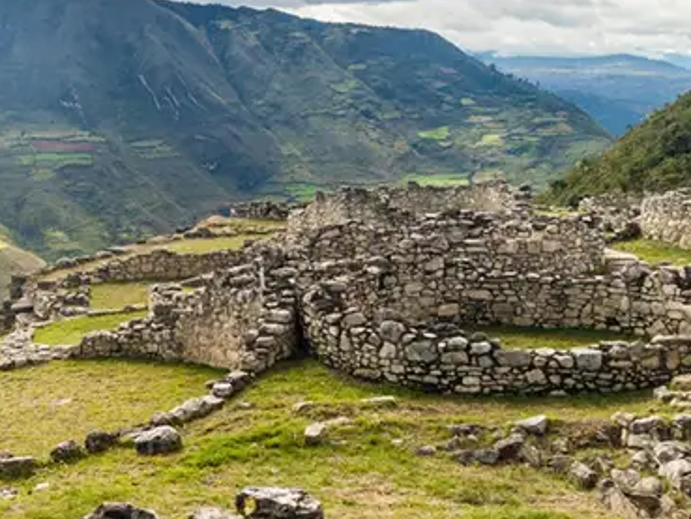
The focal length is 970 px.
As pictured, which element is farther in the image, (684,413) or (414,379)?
(414,379)

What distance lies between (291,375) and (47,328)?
15405 millimetres

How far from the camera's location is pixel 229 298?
78.4 feet

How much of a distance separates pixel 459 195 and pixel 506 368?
3564 cm

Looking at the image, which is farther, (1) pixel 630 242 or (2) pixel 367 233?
(1) pixel 630 242

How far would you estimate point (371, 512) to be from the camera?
1353 cm

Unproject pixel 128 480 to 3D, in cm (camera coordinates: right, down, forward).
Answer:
(-366, 372, 1573)

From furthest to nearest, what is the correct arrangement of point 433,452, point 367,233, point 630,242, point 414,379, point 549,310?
point 630,242, point 367,233, point 549,310, point 414,379, point 433,452

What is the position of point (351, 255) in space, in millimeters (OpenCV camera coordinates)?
(62, -66, 28211)

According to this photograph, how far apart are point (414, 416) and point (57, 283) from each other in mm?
30517

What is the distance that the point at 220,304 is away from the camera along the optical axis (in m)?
24.2

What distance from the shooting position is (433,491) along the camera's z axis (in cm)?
1453

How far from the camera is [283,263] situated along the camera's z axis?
2691 centimetres

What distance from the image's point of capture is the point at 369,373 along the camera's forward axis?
66.4 ft

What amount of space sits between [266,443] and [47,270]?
4035cm

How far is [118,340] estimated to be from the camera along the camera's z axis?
26.9m

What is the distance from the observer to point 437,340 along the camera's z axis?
19.3 metres

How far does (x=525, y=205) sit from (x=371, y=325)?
30.1 meters

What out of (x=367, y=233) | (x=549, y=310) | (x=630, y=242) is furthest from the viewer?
(x=630, y=242)

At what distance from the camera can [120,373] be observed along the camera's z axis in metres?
25.0

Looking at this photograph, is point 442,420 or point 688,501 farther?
point 442,420

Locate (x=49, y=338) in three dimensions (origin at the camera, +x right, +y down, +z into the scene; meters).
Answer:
(-9.96, 2.65, 31.37)

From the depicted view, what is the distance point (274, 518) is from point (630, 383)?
10.3 m
